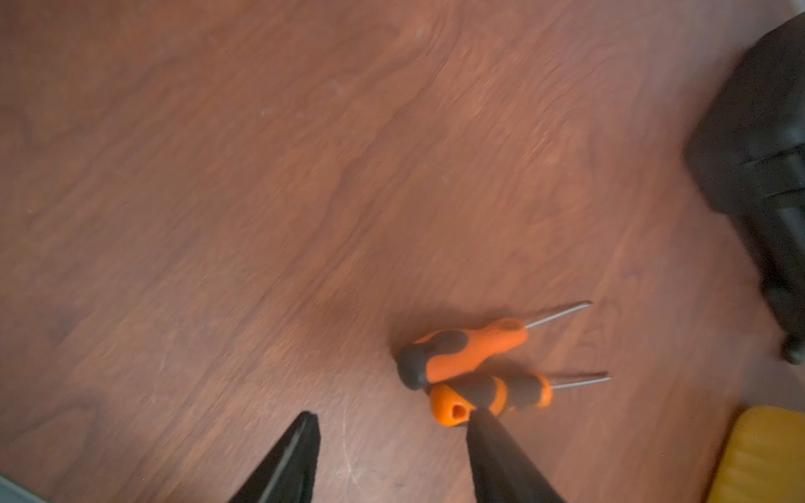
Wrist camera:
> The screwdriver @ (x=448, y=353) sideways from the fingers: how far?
That's 2.7 cm right.
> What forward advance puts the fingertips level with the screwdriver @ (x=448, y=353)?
About 4.7 cm.
